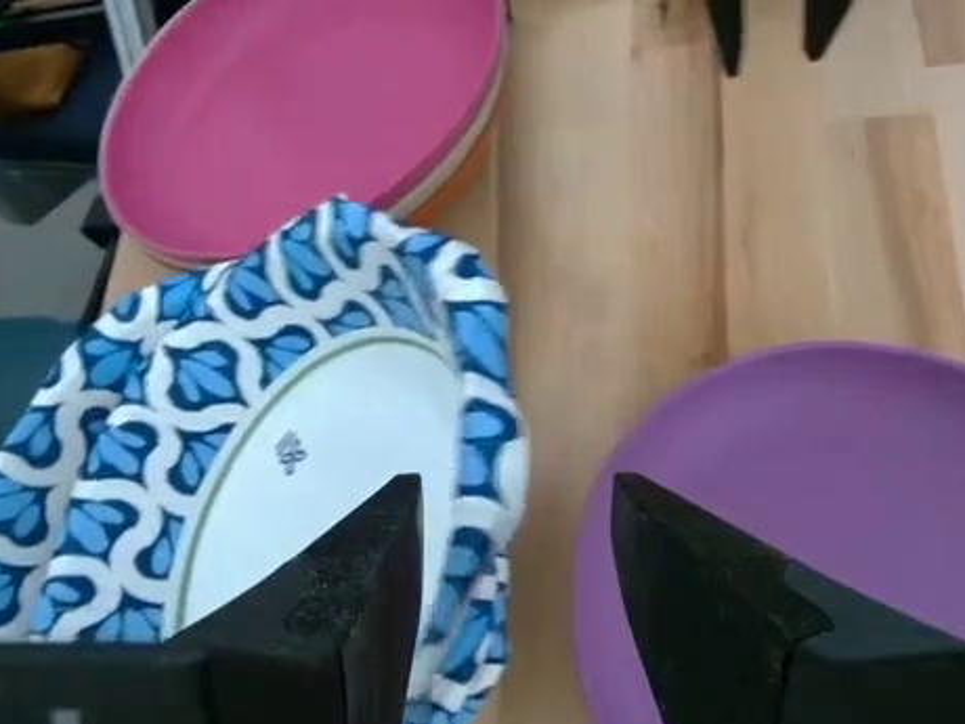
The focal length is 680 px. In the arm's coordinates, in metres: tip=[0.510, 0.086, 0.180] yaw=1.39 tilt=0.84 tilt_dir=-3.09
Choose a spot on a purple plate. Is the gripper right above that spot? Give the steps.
Purple plate: pixel (892, 464)
Where the gripper would land: (600, 615)
Gap right in the picture ≈ 0.115 m
Gap up in the picture ≈ 0.051 m
Picture right, in the arm's axes = (cos(yaw), sin(yaw)) = (cos(1.39), sin(1.39)) = (0.180, 0.984)
Picture up, in the arm's axes = (-sin(yaw), cos(yaw)) = (-0.984, 0.180)
Move = gap right × picture right + gap up × picture up = 0.115 × (0.180, 0.984) + 0.051 × (-0.984, 0.180) = (-0.029, 0.122) m
Target = tip + move = (0.510, 0.086) + (-0.029, 0.122) = (0.481, 0.208) m
Length of the move = √((-0.029)² + 0.122²) = 0.125 m
Lined up (within 0.02 m)? 0.125 ≥ 0.02, so no
